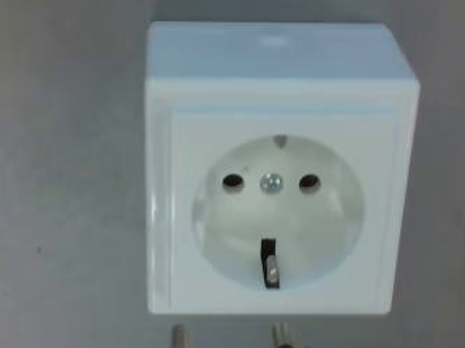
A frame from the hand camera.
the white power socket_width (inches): 2.3
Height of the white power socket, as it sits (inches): 2.1
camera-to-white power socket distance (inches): 8.0
